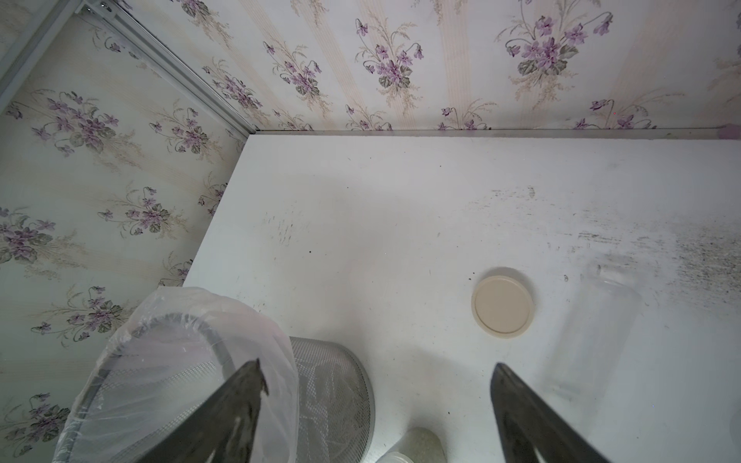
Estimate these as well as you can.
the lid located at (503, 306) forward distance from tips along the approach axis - 0.227 m
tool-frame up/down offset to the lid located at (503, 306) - Down 0.170 m
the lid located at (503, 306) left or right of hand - Right
